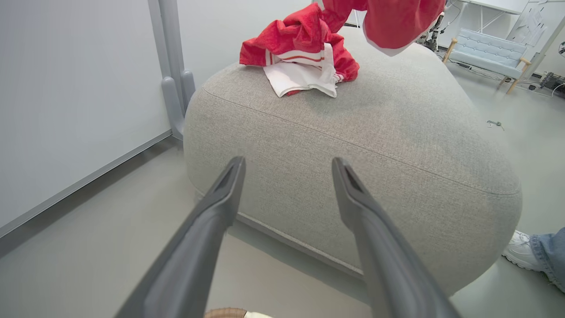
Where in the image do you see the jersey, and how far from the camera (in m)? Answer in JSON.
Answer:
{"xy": [304, 66], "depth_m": 0.336}

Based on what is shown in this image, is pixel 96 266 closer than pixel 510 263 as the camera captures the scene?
Yes

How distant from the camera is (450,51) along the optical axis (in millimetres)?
2139

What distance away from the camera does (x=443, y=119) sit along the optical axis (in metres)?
0.323

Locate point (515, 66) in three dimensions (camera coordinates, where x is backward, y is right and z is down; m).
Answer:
(-1.801, 2.087, -0.758)

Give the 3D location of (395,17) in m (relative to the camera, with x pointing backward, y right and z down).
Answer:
(-0.252, 0.136, -0.162)

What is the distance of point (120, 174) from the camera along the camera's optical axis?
586 mm

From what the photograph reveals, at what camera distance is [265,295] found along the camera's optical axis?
1.343ft

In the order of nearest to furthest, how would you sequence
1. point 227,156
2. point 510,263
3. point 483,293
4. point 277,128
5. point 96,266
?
point 277,128, point 227,156, point 96,266, point 483,293, point 510,263

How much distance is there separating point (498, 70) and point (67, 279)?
299.8cm

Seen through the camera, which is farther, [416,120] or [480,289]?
[480,289]

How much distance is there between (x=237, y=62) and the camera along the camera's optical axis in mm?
426

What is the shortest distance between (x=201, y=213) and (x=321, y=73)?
30.6cm

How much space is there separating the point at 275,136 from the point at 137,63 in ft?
1.377

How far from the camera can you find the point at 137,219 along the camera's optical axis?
49.2 centimetres

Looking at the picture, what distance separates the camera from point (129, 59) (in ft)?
1.539

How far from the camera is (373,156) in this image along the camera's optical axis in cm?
28.0

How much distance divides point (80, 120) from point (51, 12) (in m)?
0.196
